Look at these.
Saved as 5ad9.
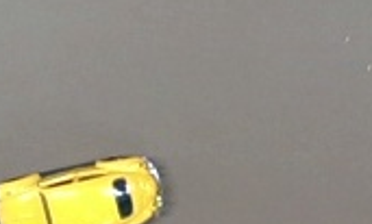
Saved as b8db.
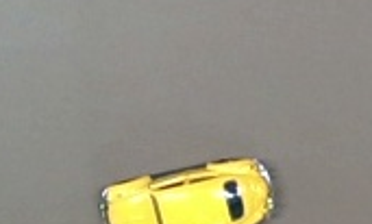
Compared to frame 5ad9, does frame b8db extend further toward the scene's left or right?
left
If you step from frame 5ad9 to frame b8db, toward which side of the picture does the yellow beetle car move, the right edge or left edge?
right edge
